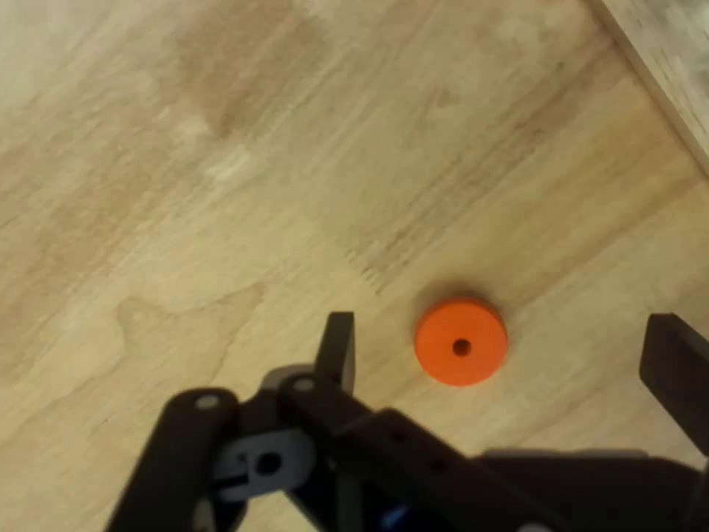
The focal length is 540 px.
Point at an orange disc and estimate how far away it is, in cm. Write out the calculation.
Position in the image: (461, 340)
Edges: (414, 342), (507, 342)
Size in pixels = 507 - 414 = 93 px
Actual size ≈ 3.6 cm
Depth = focal length × actual size / size in pixels = 540 × 3.6 / 93 = 20.9 cm
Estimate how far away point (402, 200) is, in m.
0.210
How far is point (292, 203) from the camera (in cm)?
21.3
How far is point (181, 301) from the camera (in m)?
0.226
